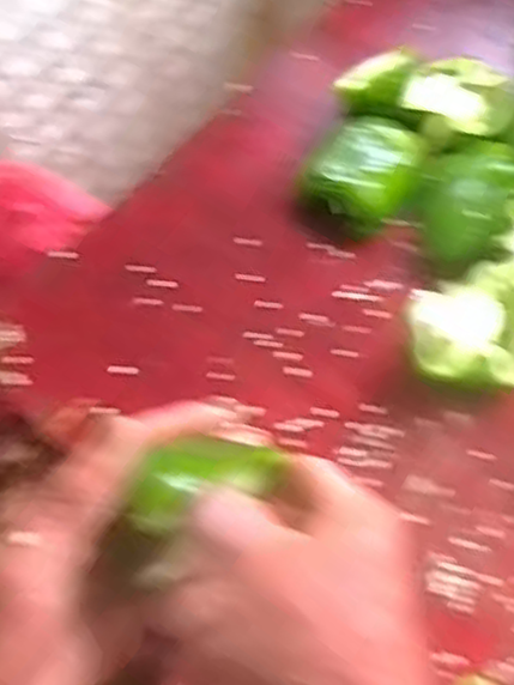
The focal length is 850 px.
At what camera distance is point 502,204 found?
1.875 feet

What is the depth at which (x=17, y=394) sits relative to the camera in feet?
2.012

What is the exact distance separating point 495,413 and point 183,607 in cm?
24.8

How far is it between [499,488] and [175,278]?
264 mm

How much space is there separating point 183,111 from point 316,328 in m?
0.412

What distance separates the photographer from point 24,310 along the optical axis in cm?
63.5

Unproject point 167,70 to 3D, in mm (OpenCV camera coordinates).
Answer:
(-92, -275, 845)

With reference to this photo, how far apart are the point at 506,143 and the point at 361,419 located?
9.06 inches

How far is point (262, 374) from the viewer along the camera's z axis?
0.588 metres

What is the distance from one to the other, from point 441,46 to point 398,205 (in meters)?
0.247

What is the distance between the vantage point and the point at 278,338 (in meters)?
0.598

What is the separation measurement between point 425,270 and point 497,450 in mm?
135

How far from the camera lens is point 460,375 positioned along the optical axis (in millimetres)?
545

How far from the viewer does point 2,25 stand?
2.150 feet

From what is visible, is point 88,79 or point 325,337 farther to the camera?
point 88,79

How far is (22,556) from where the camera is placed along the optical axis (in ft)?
1.182

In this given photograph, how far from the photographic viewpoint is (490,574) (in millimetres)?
521

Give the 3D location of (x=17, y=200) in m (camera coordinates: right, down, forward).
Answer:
(-0.199, -0.122, 0.736)

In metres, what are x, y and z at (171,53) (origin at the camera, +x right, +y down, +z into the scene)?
(-0.086, -0.289, 0.831)
